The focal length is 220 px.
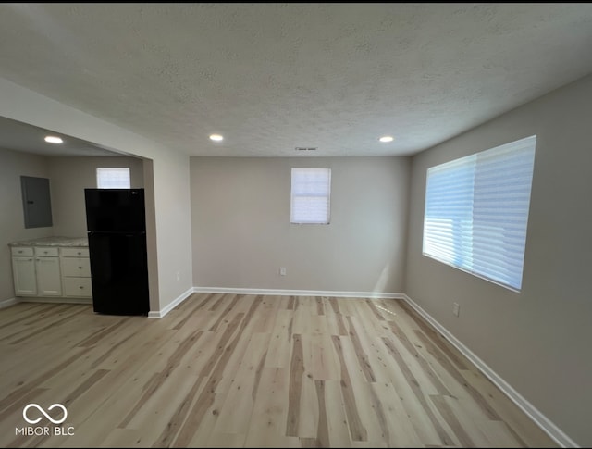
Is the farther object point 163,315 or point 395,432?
point 163,315

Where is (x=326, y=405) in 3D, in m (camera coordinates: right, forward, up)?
(0.23, 1.67, -1.39)

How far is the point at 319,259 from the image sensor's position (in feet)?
12.4

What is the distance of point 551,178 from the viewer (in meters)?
1.54

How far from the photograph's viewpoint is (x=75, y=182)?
378cm

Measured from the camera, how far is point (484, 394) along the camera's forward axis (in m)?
1.79

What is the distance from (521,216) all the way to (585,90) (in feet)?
2.87

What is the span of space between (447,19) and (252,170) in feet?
10.2

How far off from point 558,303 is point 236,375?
8.27ft

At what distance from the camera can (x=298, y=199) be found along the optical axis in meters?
3.77

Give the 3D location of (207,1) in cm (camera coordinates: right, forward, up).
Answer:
(-36, 88, 91)

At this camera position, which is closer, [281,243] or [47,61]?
[47,61]

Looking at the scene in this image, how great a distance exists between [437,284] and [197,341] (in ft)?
10.00

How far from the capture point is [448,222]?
8.84ft

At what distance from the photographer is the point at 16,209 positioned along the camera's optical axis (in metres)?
3.36

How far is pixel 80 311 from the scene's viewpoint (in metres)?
3.16

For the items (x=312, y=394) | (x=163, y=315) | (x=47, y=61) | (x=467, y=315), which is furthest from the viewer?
(x=163, y=315)

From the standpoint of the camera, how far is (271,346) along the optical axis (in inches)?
94.3

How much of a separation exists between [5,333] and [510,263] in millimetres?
5385

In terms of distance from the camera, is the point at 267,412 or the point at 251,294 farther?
the point at 251,294

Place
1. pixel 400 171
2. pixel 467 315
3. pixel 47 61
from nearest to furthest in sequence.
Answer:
1. pixel 47 61
2. pixel 467 315
3. pixel 400 171

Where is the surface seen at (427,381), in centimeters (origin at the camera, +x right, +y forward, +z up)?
(117, 192, -139)

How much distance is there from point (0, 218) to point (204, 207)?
284cm
